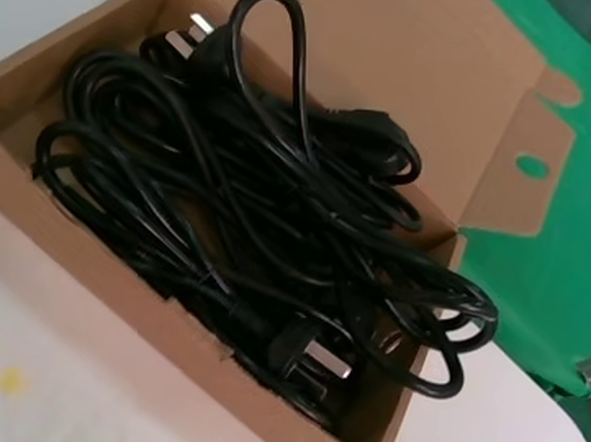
the surface at x=105, y=174 z distance from camera: 11.1in.
measured depth of the surface at x=139, y=221: 11.0in.
depth reading for the surface at x=125, y=177: 11.2in.
nearer item, the surface at x=585, y=437 vs the surface at x=398, y=344: The surface at x=398, y=344.
distant one of the surface at x=452, y=298, the surface at x=449, y=18: The surface at x=449, y=18.
the surface at x=105, y=174–the surface at x=452, y=298 distance: 6.5in.
